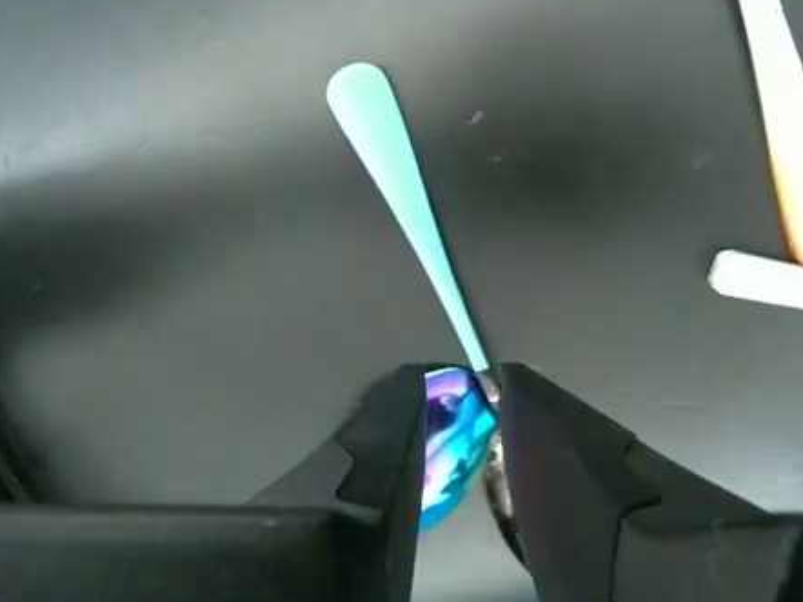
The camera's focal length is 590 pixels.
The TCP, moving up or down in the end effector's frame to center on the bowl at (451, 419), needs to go 5 cm down.
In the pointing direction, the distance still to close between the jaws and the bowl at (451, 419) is 7 cm.
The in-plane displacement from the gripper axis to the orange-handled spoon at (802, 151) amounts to 9 cm to the right and 4 cm up.
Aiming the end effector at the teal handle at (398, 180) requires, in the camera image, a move up.
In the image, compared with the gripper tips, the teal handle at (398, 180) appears higher.
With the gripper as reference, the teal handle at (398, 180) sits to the left.
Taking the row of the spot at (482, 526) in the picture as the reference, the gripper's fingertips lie above it.
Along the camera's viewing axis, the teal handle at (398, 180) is 17 cm out.
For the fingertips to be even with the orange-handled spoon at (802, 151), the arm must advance 6 cm.
